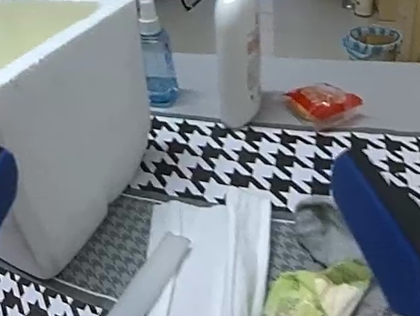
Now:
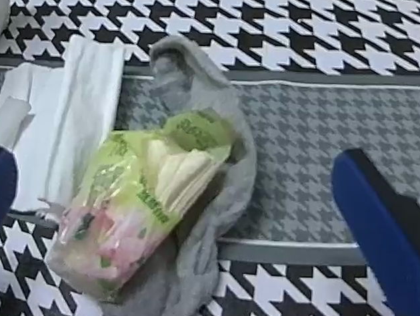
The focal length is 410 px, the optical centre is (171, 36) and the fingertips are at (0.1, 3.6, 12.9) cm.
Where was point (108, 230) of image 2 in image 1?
out of view
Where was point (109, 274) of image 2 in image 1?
out of view
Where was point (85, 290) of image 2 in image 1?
out of view
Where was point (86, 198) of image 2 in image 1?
out of view
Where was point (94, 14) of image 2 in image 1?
[225, 157]
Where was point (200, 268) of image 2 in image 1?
out of view
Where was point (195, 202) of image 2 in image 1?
out of view
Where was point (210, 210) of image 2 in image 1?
out of view
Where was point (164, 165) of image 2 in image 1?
[326, 296]
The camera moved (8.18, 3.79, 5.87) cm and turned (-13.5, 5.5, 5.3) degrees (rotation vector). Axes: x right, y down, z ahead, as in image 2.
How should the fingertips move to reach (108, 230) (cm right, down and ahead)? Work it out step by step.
Match in image 1: out of view, so can't triangulate
Depth by eye ~ 13.7 cm
Right of the camera ~ -2.3 cm
Down from the camera ~ 7.1 cm
From the fingertips = (right, down, depth) - fingertips = (-2.3, 7.1, 13.7) - (0.1, 3.6, 12.9) = (-2.4, 3.5, 0.8) cm
If I closed now, would that point be between the fingertips? no
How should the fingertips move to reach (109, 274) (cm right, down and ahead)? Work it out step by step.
Match in image 1: out of view, so can't triangulate
Depth by eye ~ 12.5 cm
Right of the camera ~ -2.2 cm
Down from the camera ~ 8.3 cm
From the fingertips = (right, down, depth) - fingertips = (-2.2, 8.3, 12.5) - (0.1, 3.6, 12.9) = (-2.3, 4.7, -0.4) cm
If I closed now, would that point be between the fingertips? no
